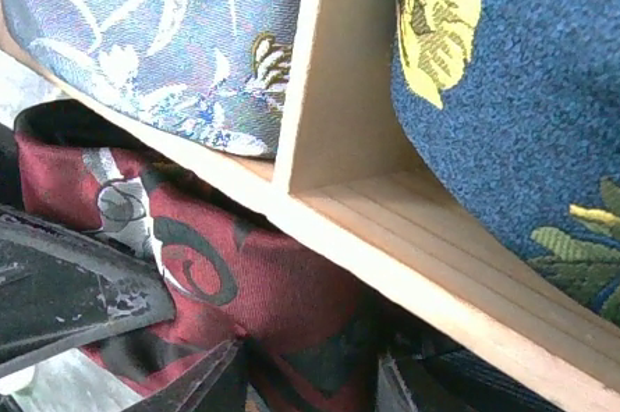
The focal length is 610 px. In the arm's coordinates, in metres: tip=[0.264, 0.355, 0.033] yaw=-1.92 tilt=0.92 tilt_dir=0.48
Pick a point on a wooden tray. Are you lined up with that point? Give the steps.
Wooden tray: at (350, 191)
Where the gripper would land if lowered vertically: (310, 354)
Error right in the picture: about 0.029 m
Error up in the picture: about 0.046 m
Picture right, in the arm's axes = (cos(yaw), sin(yaw)) = (cos(-1.92), sin(-1.92)) = (-0.342, -0.940)
Picture up, in the arm's axes = (-sin(yaw), cos(yaw)) = (0.940, -0.342)
Move = error right * picture right + error up * picture up = 0.029 * (-0.342, -0.940) + 0.046 * (0.940, -0.342) = (0.033, -0.043) m
Goal = tip + move = (0.264, 0.355) + (0.033, -0.043) = (0.297, 0.312) m
Distance to move = sqrt(0.033^2 + (-0.043)^2) = 0.054 m
Lined up (within 0.02 m)? 0.054 >= 0.02, so no
